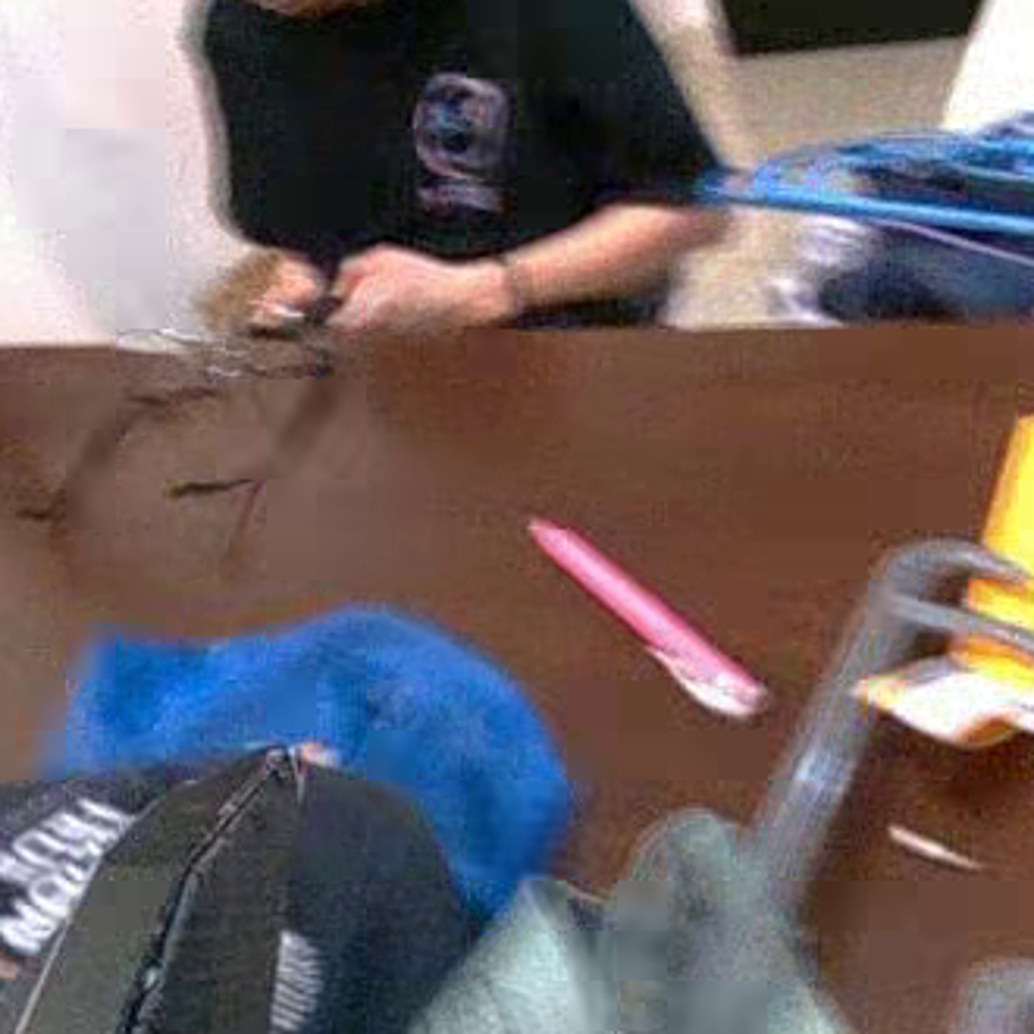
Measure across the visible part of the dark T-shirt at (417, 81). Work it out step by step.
True size ≈ 36.5 cm
Opposite edges: (224, 136), (637, 19)
Size in the image = sqrt((637 - 224)^2 + (136 - 19)^2) = 429 px
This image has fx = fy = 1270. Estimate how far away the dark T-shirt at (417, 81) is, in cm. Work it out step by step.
Depth = focal length * true size / size in the image = 1270 * 36.5 / 429 = 108.1 cm
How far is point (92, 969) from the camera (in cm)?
7.9
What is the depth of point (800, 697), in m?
0.355
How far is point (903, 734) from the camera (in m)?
0.333
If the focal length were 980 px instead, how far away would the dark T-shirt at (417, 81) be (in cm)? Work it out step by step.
Depth = focal length * true size / size in the image = 980 * 36.5 / 429 = 83.4 cm
